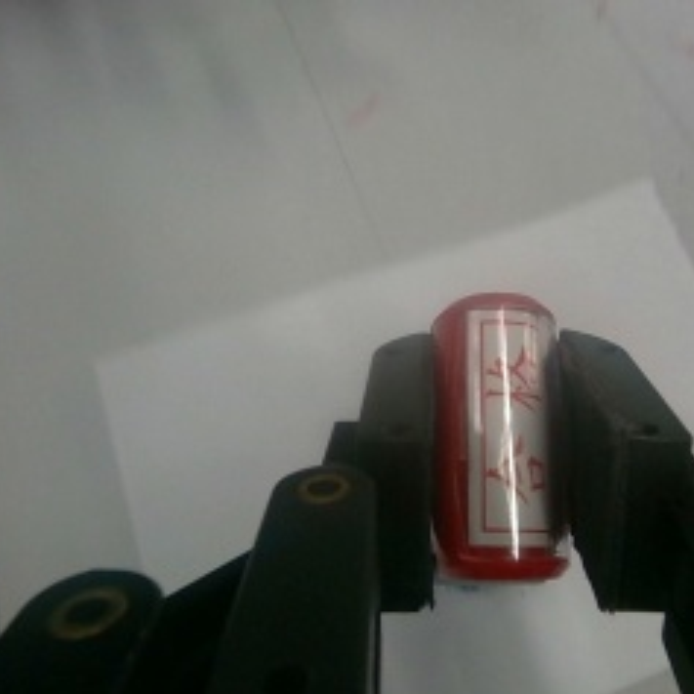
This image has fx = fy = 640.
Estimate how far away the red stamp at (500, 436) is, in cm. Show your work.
Actual size ≈ 4.1 cm
Edges: (498, 293), (502, 580)
Apparent size = √((502 − 498)² + (580 − 293)²) = 287 px
Distance from the camera = focal length × actual size / apparent size = 640 × 4.1 / 287 = 9.1 cm
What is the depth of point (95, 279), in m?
0.163
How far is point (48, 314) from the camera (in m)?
0.160
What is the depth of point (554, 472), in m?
0.088
